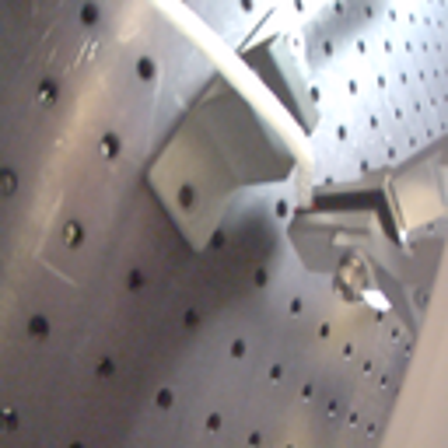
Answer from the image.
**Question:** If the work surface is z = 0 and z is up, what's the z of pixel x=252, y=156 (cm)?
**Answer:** 1.9

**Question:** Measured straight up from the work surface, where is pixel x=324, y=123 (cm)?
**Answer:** 0.0

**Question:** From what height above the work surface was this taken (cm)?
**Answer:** 11.5

